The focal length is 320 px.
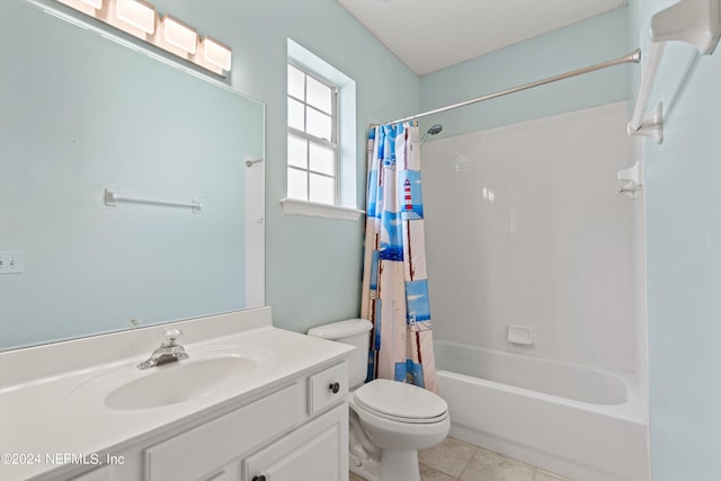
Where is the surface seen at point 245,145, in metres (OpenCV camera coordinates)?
(-0.52, -0.43, 1.42)

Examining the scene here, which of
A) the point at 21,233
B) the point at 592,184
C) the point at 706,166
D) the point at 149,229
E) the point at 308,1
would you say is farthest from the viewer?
the point at 592,184

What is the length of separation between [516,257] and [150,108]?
7.51 ft

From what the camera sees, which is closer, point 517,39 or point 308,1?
point 308,1

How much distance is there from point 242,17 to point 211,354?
142cm

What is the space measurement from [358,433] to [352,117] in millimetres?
1842

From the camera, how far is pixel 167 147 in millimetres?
1178

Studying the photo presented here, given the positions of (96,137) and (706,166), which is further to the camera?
(96,137)

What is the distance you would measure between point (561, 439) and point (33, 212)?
230 centimetres

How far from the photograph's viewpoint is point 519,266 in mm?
2281

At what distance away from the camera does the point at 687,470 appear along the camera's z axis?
0.46 m

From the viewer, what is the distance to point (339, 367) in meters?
1.11

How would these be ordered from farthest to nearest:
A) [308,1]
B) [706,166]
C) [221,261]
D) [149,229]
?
[308,1], [221,261], [149,229], [706,166]

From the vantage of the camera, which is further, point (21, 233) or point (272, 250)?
point (272, 250)

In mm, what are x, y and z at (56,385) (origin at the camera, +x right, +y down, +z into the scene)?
(-794, 380, 828)

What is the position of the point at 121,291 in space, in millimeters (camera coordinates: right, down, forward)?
(-783, 166, 1035)

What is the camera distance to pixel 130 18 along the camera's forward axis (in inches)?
41.4

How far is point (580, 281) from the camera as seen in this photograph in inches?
81.4

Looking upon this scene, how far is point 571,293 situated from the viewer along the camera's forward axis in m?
2.09

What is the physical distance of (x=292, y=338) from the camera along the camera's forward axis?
1.27 metres

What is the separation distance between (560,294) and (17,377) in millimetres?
2594

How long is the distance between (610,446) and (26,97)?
100 inches

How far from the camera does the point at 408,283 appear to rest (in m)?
1.91
